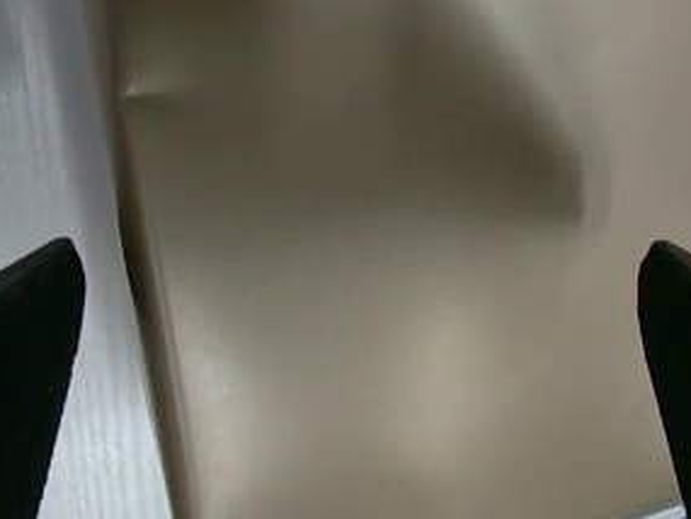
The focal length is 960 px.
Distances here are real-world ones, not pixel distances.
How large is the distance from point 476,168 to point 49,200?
92 mm

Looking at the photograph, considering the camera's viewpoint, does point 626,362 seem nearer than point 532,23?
No

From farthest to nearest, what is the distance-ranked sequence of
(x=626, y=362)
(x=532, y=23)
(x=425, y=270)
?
1. (x=626, y=362)
2. (x=425, y=270)
3. (x=532, y=23)

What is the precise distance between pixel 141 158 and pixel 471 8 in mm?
49

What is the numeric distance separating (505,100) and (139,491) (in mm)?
158

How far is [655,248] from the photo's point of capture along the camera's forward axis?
0.481 ft

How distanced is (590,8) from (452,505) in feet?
0.337

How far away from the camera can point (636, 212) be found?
159 mm

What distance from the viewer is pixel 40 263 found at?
13.5cm

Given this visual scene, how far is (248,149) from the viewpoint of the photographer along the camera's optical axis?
0.429 ft

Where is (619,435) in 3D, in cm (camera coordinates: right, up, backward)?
(5.5, -3.5, -19.2)

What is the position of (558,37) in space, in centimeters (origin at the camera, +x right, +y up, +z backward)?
(3.1, 3.2, -13.3)

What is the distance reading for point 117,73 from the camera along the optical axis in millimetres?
120

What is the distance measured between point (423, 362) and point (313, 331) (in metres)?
0.022

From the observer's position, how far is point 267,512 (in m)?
0.178

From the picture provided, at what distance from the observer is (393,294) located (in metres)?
0.154

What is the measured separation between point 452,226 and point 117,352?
10.4 centimetres

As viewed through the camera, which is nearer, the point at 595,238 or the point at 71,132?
the point at 595,238

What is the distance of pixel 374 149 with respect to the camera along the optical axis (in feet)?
0.446

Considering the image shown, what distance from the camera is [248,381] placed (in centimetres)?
15.7

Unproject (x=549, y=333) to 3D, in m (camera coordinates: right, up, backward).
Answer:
(0.036, -0.013, -0.169)

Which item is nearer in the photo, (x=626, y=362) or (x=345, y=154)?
(x=345, y=154)

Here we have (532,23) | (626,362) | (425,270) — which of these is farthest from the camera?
(626,362)
